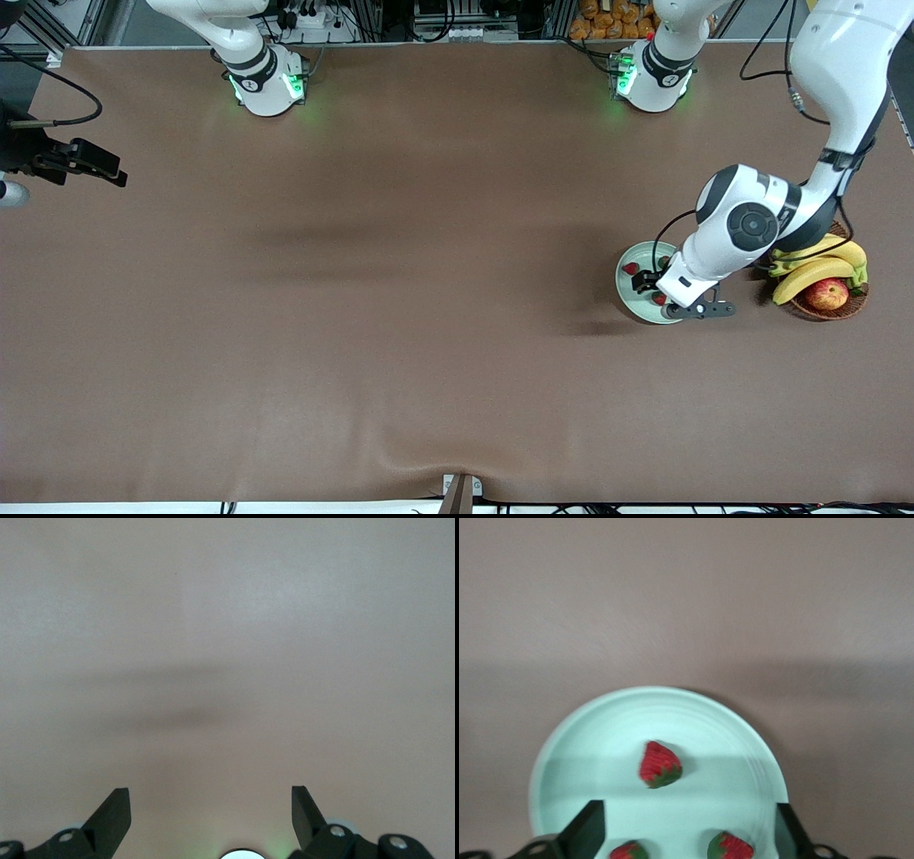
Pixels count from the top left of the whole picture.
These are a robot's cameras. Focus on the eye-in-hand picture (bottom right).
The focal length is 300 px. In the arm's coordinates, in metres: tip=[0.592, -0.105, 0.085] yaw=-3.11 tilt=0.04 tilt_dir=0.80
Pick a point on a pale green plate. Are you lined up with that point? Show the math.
Pale green plate: at (714, 751)
Where the gripper would land: (699, 771)
Offset right in the picture ≈ 0.013 m
Offset up in the picture ≈ 0.018 m
Picture right, in the arm's axes = (cos(yaw), sin(yaw)) = (cos(-3.11), sin(-3.11)) = (-1.000, -0.032)
Picture up, in the arm's axes = (-sin(yaw), cos(yaw)) = (0.032, -1.000)
Move = offset right × picture right + offset up × picture up = 0.013 × (-1.000, -0.032) + 0.018 × (0.032, -1.000) = (-0.012, -0.018) m
Goal = tip + move = (0.592, -0.105) + (-0.012, -0.018) = (0.580, -0.123) m
Length of the move = √((-0.012)² + (-0.018)²) = 0.022 m
Lined up (within 0.02 m)? 0.022 ≥ 0.02, so no
